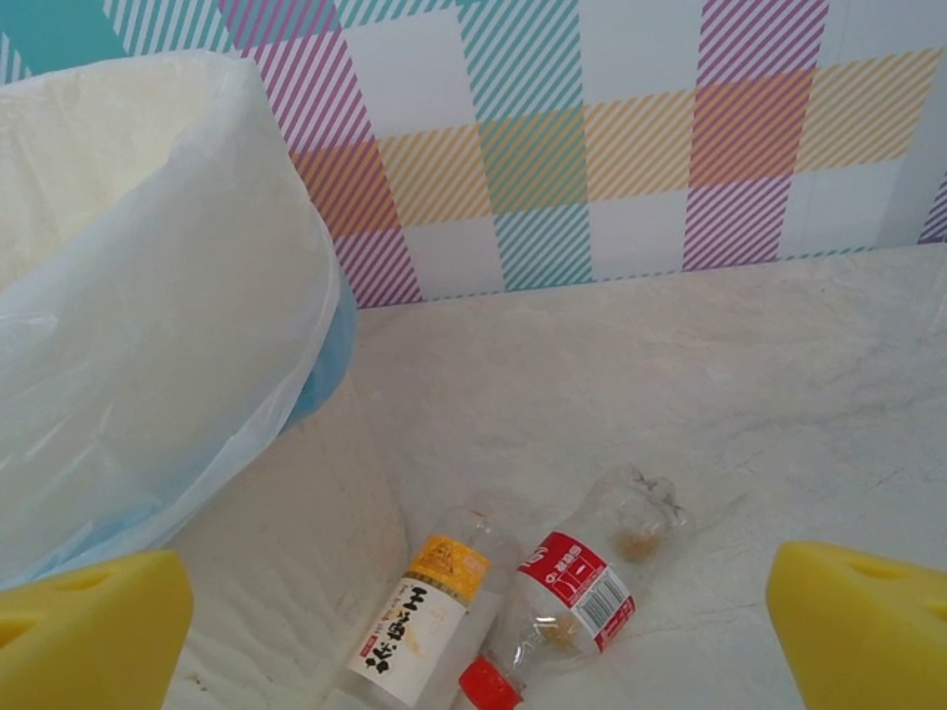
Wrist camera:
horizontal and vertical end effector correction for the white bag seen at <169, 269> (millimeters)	80 to the left; 26 up
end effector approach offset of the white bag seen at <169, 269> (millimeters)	78
